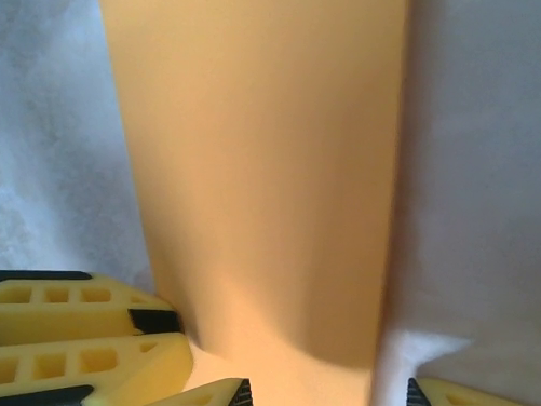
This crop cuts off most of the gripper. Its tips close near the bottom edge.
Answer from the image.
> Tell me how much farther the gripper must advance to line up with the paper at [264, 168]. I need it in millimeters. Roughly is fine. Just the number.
27
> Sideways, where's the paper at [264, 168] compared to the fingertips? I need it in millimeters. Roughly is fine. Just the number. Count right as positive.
-15
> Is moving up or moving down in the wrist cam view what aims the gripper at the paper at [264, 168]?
up
